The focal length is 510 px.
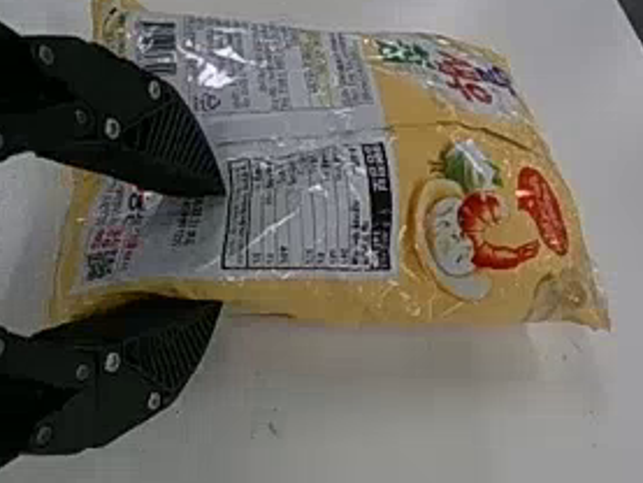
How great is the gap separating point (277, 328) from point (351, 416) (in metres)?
0.05

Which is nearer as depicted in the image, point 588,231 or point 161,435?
point 161,435

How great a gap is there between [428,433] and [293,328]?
0.246ft

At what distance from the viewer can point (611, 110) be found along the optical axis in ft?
1.33

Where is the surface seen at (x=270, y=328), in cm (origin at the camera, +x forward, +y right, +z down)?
(22.6, -2.2, 3.8)

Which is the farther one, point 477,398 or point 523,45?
point 523,45

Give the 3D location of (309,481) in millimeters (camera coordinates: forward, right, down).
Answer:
(196, -4, 93)

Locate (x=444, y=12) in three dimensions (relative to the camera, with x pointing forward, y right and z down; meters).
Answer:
(0.410, 0.103, -0.191)

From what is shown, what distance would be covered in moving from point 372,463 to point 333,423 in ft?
0.07

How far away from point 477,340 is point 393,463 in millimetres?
78

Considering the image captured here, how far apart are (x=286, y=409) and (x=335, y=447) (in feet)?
0.08

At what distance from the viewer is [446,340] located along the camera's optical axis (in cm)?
24.5

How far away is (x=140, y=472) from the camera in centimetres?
18.5

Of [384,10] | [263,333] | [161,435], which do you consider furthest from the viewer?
[384,10]

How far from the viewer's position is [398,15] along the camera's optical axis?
38.7cm

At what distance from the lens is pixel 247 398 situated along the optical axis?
20.7 cm

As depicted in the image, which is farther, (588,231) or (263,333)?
(588,231)

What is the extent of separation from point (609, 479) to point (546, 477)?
0.121 ft

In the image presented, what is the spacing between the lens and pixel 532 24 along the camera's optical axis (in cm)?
44.3

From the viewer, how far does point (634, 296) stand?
11.70 inches

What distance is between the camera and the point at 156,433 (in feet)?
0.63

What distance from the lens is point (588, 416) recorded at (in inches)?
9.53

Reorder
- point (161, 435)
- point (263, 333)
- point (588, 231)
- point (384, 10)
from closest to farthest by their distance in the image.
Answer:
1. point (161, 435)
2. point (263, 333)
3. point (588, 231)
4. point (384, 10)
